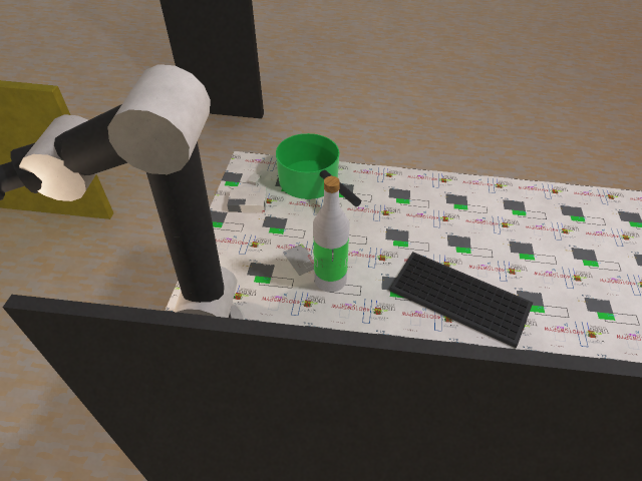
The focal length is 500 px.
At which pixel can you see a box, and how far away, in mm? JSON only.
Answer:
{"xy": [247, 199], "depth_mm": 1309}

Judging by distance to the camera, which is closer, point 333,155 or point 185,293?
point 185,293

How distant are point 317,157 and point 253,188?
0.736 ft

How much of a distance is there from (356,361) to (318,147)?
2.939ft

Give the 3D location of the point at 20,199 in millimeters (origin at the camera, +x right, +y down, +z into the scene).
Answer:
(-1436, -195, 2499)

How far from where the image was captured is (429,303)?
3.599 feet

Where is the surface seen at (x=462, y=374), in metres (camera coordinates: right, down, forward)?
(0.179, 0.169, 0.614)

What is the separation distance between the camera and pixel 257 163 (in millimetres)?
1452

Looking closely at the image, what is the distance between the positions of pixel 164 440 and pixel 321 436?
0.31m

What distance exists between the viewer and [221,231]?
1270 millimetres

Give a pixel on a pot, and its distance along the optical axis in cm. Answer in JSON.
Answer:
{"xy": [308, 159], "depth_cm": 145.4}

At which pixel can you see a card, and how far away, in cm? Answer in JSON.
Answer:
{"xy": [300, 259], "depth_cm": 120.6}

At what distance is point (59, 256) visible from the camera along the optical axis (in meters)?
2.36

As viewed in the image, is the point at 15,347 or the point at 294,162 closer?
the point at 294,162

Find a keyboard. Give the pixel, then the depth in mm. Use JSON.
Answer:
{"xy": [462, 299], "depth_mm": 1099}

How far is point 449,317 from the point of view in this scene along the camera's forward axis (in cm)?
108.1

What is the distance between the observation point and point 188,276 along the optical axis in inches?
34.07

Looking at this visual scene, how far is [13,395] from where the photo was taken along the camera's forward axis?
6.244 feet

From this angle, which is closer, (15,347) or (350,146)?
(15,347)

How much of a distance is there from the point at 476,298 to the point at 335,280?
323 mm

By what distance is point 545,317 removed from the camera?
108.3 cm
